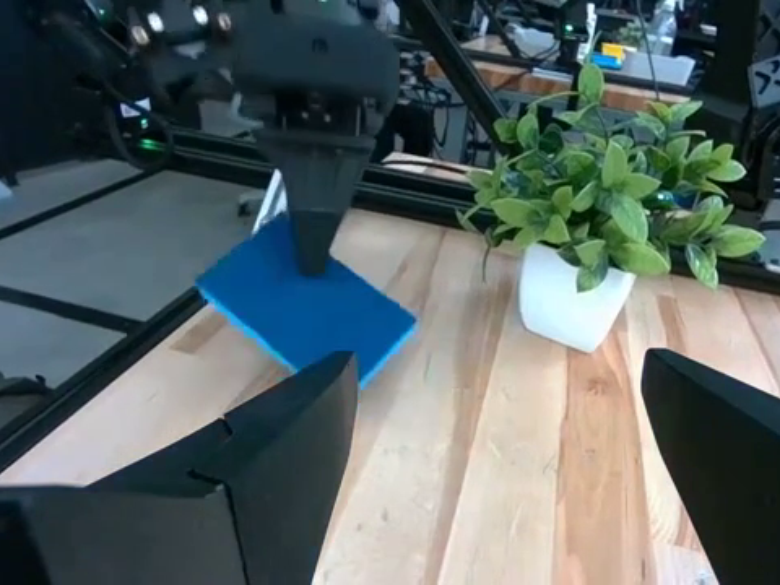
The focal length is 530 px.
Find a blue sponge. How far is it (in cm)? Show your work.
Pixel: (311, 316)
Edges: (234, 249), (380, 365)
Span in the image = √((380 − 234)² + (365 − 249)²) = 186 px
Real span ≈ 10.1 cm
Depth = focal length × real span ÷ span in the image = 530 × 10.1 ÷ 186 = 28.8 cm
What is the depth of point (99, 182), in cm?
236.7
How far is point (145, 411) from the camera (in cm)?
25.7
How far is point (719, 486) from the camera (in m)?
0.081
